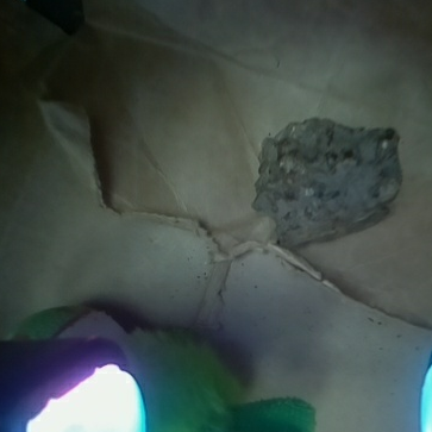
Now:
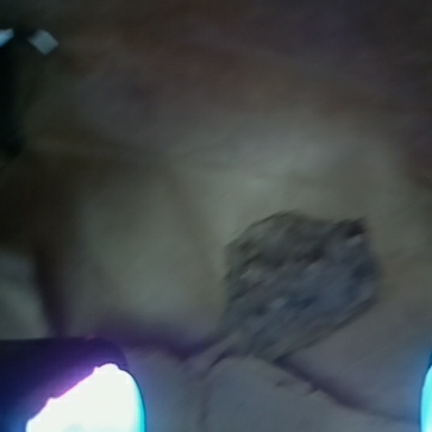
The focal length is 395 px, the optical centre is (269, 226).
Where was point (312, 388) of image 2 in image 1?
[321, 278]
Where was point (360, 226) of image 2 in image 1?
[391, 133]
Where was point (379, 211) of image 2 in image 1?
[406, 134]
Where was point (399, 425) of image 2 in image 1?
[393, 323]
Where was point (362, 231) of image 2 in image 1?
[393, 137]
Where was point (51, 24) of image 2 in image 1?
out of view
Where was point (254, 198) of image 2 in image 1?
[293, 104]
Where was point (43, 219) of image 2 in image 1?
[96, 94]
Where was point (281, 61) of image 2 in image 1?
out of view
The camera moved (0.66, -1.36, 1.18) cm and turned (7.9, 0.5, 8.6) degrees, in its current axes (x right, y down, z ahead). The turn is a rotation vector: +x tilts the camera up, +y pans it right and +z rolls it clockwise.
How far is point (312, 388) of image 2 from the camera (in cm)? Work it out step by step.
In image 1: (321, 278)
Lens distortion: small
Without the rotation = (321, 278) rotated by (-7.9, -0.5, -8.6) degrees = (330, 326)
Parallax in y = 326 - 388 = -62 px
Pixels from centre = 326 - 226 = 100 px
Depth = (focal length * move down - pixels from centre * move ahead) / parallax = (395 * (-1.36) - 100 * 1.18) / (-62) = (-537.2 - 118) / (-62) = -655.2 / (-62) = 10.6 cm
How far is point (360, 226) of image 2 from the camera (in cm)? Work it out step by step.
In image 1: (391, 133)
Lens distortion: small
Without the rotation = (391, 133) rotated by (-7.9, -0.5, -8.6) degrees = (373, 173)
Parallax in y = 173 - 226 = -53 px
Pixels from centre = 173 - 226 = -53 px
Depth = (focal length * move down - pixels from centre * move ahead) / parallax = (395 * (-1.36) - (-53) * 1.18) / (-53) = (-537.2 - (-62.54)) / (-53) = -474.66 / (-53) = 9.0 cm
